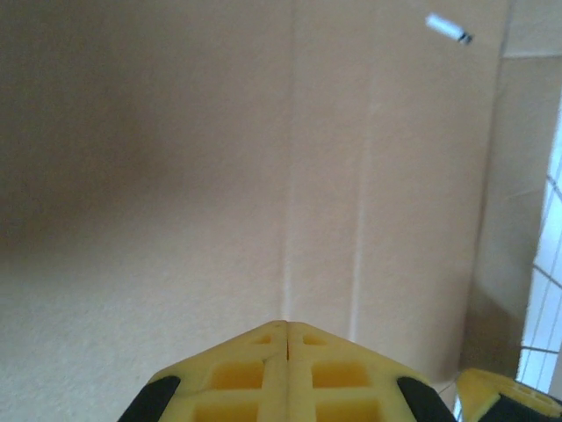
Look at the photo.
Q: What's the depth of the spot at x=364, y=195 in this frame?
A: 7.6 in.
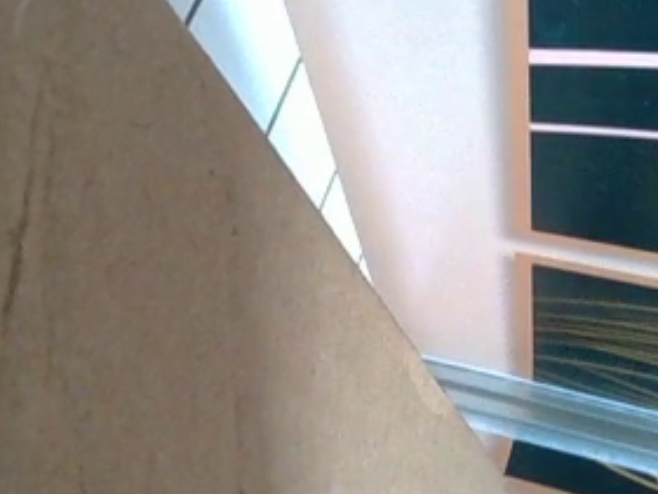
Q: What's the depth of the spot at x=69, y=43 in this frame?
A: 2.9 in.
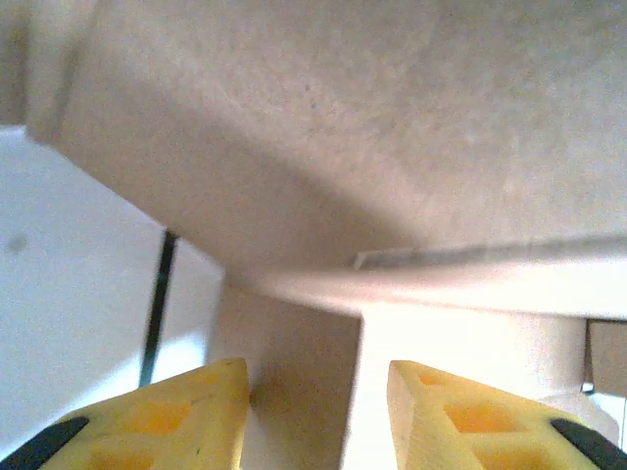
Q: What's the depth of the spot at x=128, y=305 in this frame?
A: 3.9 in.
